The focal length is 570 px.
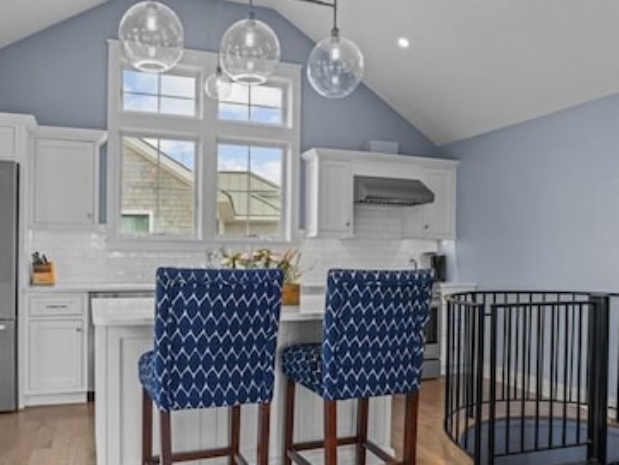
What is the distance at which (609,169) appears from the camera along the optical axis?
15.5 ft

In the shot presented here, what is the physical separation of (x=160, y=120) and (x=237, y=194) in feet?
3.40

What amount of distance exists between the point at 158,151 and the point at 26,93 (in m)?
1.25

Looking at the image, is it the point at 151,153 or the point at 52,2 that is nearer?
the point at 52,2

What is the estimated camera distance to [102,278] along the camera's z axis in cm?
503

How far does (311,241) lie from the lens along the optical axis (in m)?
5.94

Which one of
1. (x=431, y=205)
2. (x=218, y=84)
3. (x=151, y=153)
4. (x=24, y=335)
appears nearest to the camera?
(x=218, y=84)

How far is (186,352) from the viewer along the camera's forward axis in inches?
85.6

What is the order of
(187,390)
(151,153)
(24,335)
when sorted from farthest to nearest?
(151,153) → (24,335) → (187,390)

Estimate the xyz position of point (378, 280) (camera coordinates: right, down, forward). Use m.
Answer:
(0.28, 0.21, 2.43)

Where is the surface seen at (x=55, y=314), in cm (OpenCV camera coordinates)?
(-200, 65, 429)

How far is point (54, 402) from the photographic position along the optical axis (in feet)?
13.9

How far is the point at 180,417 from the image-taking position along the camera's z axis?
8.87ft

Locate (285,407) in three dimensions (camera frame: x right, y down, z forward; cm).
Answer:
(-13, 89, 283)

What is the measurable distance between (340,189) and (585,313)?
8.15 feet

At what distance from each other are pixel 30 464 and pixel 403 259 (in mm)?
4418

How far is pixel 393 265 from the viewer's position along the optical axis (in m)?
6.34

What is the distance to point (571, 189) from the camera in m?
5.07

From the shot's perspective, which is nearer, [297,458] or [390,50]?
[297,458]

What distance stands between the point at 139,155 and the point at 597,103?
396 cm

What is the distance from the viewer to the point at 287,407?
9.04 ft

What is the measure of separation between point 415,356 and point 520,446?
1744mm

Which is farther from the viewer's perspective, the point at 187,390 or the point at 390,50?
the point at 390,50
